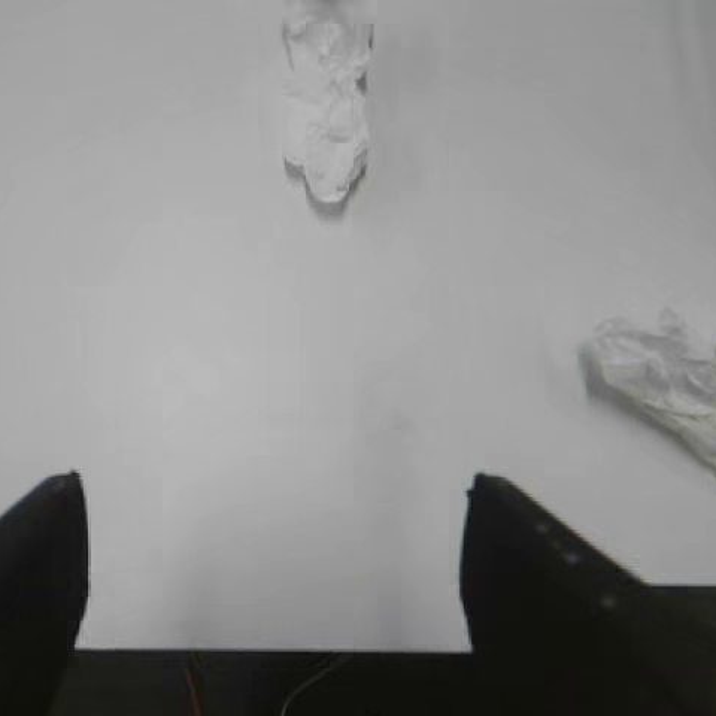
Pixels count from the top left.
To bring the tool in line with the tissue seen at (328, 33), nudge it right.
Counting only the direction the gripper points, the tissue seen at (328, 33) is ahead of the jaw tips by 25.2cm.
